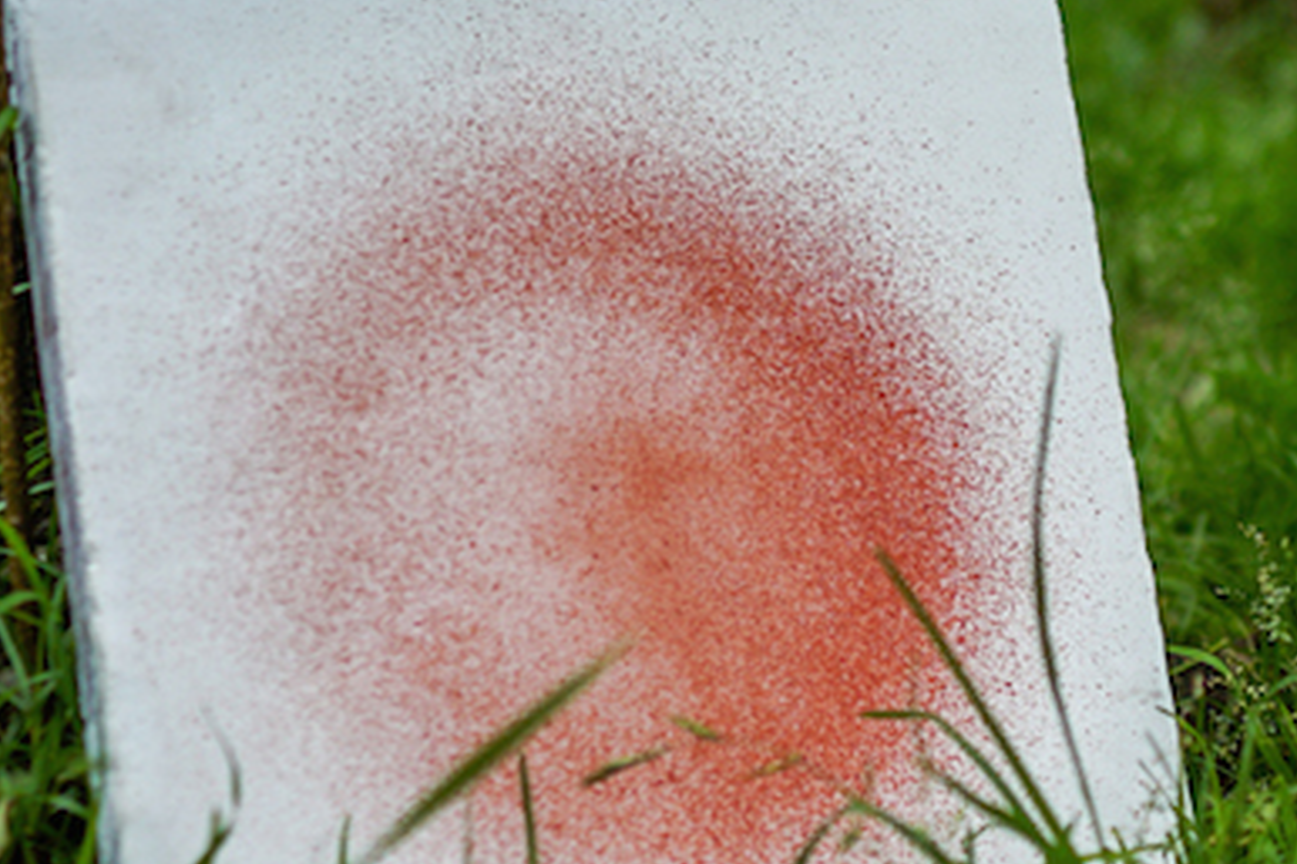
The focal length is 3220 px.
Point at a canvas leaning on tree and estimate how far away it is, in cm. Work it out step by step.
Pixel: (576, 452)
Opposite edges: (21, 99), (1160, 805)
Span in the image = √((1160 - 21)² + (805 - 99)²) = 1340 px
Real span ≈ 46.0 cm
Depth = focal length × real span / span in the image = 3220 × 46.0 / 1340 = 110.5 cm
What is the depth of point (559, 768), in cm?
106.9
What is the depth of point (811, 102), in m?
1.201
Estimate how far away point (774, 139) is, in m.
1.191
